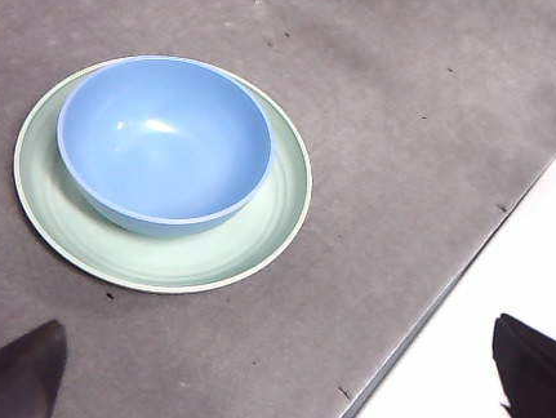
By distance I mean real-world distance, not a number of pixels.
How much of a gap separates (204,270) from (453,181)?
0.754 feet

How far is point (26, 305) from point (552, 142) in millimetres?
469

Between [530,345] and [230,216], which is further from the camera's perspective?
[230,216]

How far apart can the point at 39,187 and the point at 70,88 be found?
0.093 m

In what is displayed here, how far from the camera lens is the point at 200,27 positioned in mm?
520

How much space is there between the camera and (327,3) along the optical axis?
584 millimetres

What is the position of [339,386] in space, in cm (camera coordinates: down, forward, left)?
(11.2, 37.3, -3.9)

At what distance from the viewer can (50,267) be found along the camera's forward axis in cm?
37.1

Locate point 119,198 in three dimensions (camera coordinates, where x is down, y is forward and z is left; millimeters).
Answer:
(-8, 404, 109)

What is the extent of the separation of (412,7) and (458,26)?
5.3 cm

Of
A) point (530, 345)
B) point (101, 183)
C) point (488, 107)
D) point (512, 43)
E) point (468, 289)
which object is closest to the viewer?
point (530, 345)

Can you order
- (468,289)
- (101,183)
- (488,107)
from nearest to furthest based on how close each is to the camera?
(101,183) → (468,289) → (488,107)

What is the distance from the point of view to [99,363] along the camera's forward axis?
0.346 meters

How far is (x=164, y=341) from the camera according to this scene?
36.3cm

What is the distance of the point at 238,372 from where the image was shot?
36.3cm

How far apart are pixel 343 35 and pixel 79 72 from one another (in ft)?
0.823

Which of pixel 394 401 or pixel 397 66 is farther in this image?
pixel 397 66

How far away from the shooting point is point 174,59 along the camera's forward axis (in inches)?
16.45

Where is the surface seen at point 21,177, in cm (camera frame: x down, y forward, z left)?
(-2.1, 39.1, 17.0)

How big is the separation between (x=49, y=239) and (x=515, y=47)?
1.661 feet

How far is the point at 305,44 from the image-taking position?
0.540m

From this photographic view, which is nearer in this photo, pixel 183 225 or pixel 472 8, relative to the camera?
pixel 183 225

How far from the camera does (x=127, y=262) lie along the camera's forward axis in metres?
0.383
